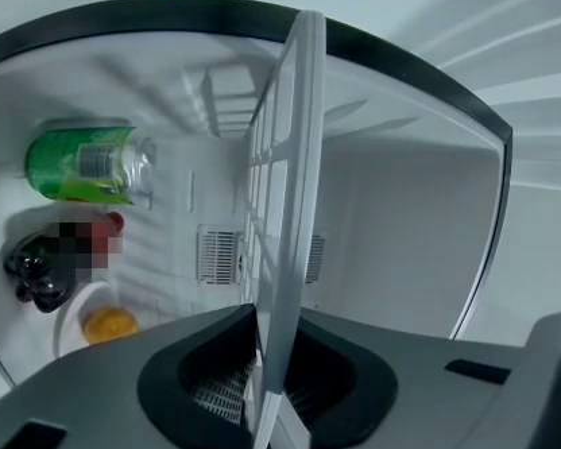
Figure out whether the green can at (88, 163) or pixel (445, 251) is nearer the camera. The green can at (88, 163) is closest.
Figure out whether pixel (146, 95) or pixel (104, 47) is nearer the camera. Pixel (104, 47) is closest.
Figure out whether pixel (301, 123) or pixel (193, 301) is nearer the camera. Pixel (301, 123) is closest.
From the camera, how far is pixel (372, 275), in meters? It's about 0.275 m away.
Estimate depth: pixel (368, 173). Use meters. 0.276 m or so.
